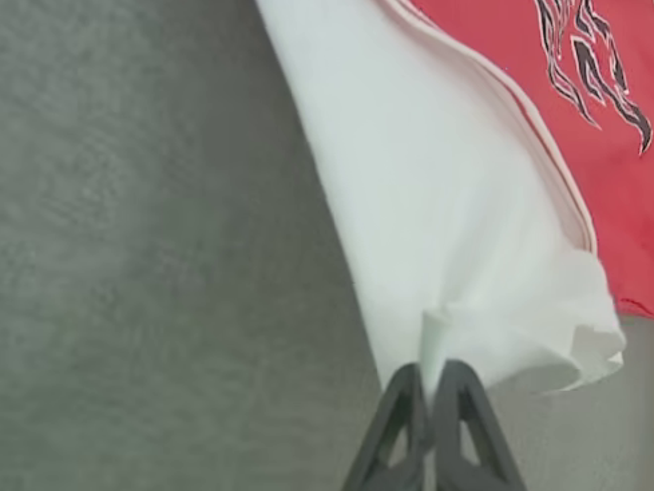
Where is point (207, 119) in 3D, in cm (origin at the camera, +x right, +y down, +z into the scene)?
(-3.2, -3.4, 19.7)

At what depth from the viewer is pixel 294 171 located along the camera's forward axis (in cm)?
21.7

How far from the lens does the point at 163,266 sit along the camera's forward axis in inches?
7.01

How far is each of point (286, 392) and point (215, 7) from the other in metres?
0.114

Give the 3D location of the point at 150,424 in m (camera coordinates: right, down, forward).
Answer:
(-0.044, 0.045, 0.167)

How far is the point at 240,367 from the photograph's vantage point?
188mm

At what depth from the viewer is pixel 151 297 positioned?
0.570 feet

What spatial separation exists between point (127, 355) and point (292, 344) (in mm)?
52

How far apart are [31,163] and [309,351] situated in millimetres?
91

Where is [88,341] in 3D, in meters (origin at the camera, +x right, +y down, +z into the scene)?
(-0.056, 0.023, 0.161)

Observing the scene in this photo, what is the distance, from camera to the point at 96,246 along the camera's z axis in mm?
167

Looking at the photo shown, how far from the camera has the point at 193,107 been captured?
19.4 cm

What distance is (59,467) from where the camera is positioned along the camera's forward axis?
5.93 inches

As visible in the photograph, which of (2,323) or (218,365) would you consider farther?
(218,365)

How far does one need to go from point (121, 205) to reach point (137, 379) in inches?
1.70

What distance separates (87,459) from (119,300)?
0.039 m

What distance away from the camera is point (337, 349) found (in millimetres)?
216

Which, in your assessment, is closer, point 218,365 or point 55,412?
point 55,412

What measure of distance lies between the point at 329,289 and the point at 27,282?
0.092 meters

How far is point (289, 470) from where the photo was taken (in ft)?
0.633
